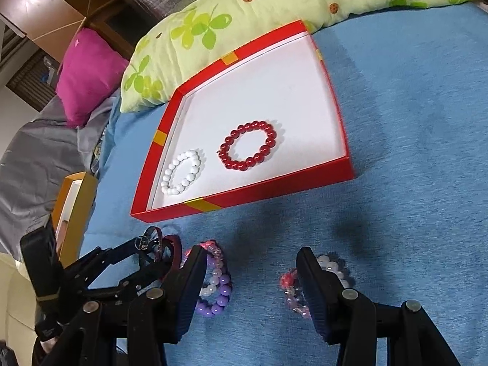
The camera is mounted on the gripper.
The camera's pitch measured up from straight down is 45 deg.
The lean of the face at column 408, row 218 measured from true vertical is 90 deg.
